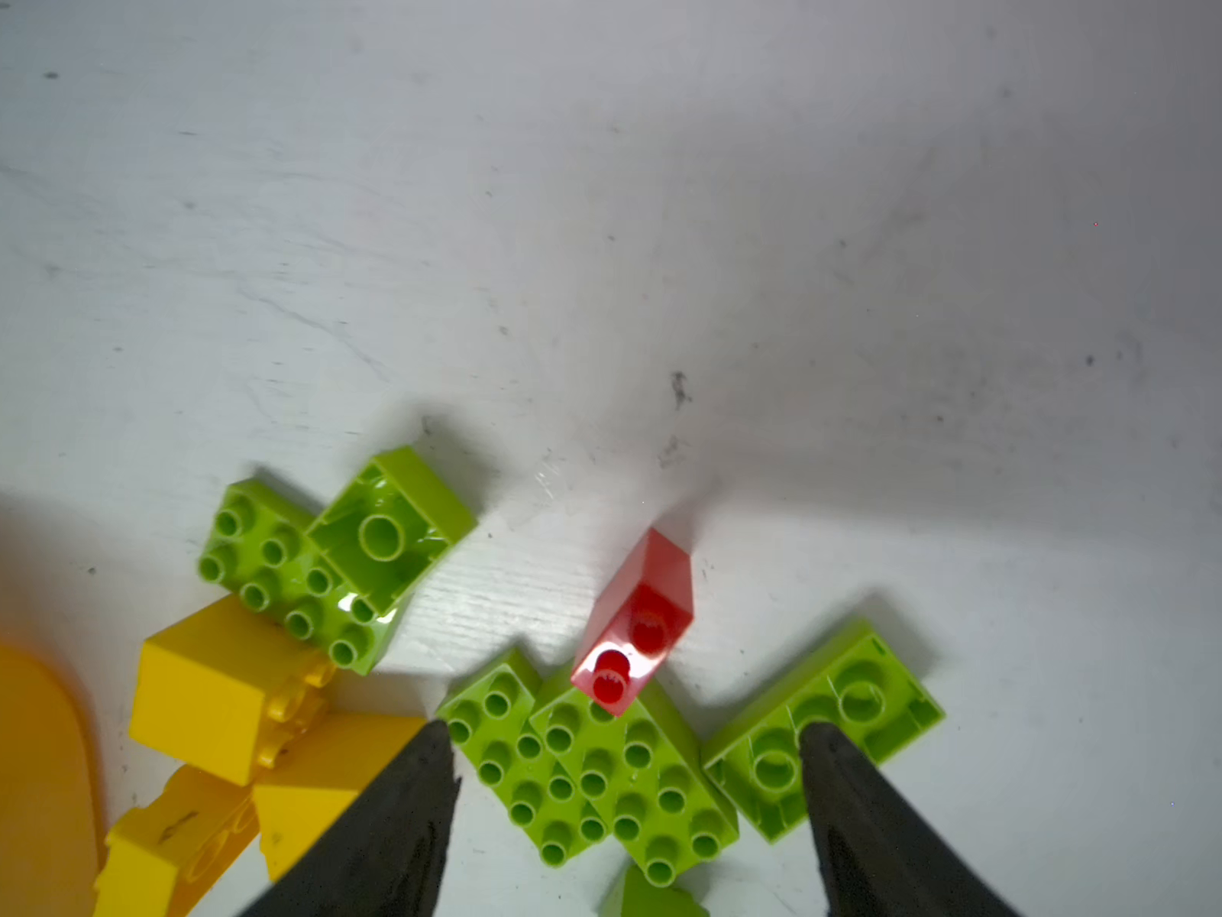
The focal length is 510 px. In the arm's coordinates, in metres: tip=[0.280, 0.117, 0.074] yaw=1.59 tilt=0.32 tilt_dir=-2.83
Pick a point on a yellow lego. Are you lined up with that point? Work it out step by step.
Yellow lego: pixel (228, 692)
Spot straight below the gripper: (628, 661)
Error right in the picture ≈ -0.116 m
Error up in the picture ≈ -0.022 m
Picture right, in the arm's axes = (cos(yaw), sin(yaw)) = (cos(1.59), sin(1.59)) = (-0.019, 1.000)
Picture up, in the arm's axes = (-sin(yaw), cos(yaw)) = (-1.000, -0.019)
Move = error right × picture right + error up × picture up = -0.116 × (-0.019, 1.000) + (-0.022) × (-1.000, -0.019) = (0.024, -0.116) m
Target = tip + move = (0.280, 0.117) + (0.024, -0.116) = (0.304, 0.001) m
Distance to move = √(0.024² + (-0.116)²) = 0.118 m
Lined up (within 0.02 m)? 0.118 ≥ 0.02, so no
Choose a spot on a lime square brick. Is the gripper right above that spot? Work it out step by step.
Lime square brick: pixel (396, 517)
Spot straight below the gripper: (628, 661)
Error right in the picture ≈ -0.068 m
Error up in the picture ≈ 0.025 m
Picture right, in the arm's axes = (cos(yaw), sin(yaw)) = (cos(1.59), sin(1.59)) = (-0.019, 1.000)
Picture up, in the arm's axes = (-sin(yaw), cos(yaw)) = (-1.000, -0.019)
Move = error right × picture right + error up × picture up = -0.068 × (-0.019, 1.000) + 0.025 × (-1.000, -0.019) = (-0.024, -0.068) m
Target = tip + move = (0.280, 0.117) + (-0.024, -0.068) = (0.256, 0.049) m
Distance to move = √((-0.024)² + (-0.068)²) = 0.072 m
Lined up (within 0.02 m)? 0.072 ≥ 0.02, so no
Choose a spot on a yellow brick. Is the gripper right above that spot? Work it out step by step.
Yellow brick: pixel (178, 842)
Spot straight below the gripper: (628, 661)
Error right in the picture ≈ -0.127 m
Error up in the picture ≈ -0.059 m
Picture right, in the arm's axes = (cos(yaw), sin(yaw)) = (cos(1.59), sin(1.59)) = (-0.019, 1.000)
Picture up, in the arm's axes = (-sin(yaw), cos(yaw)) = (-1.000, -0.019)
Move = error right × picture right + error up × picture up = -0.127 × (-0.019, 1.000) + (-0.059) × (-1.000, -0.019) = (0.061, -0.126) m
Target = tip + move = (0.280, 0.117) + (0.061, -0.126) = (0.341, -0.009) m
Distance to move = √(0.061² + (-0.126)²) = 0.140 m
Lined up (within 0.02 m)? 0.140 ≥ 0.02, so no
